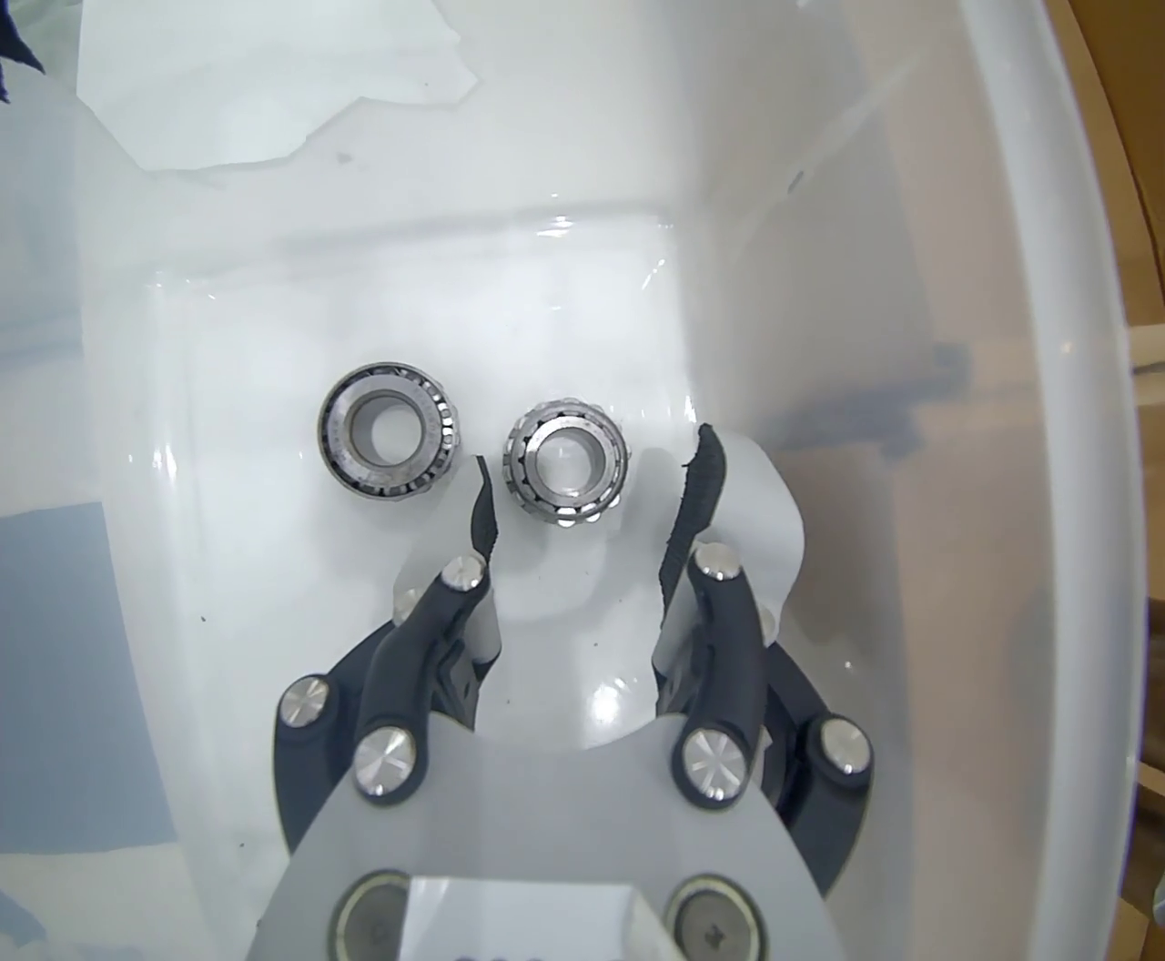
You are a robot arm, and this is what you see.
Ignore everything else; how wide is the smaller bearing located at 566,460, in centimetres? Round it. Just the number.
4

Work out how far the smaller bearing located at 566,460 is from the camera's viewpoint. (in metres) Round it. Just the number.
0.13

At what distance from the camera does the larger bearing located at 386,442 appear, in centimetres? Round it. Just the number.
13

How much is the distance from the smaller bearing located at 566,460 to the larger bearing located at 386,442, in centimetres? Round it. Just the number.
5

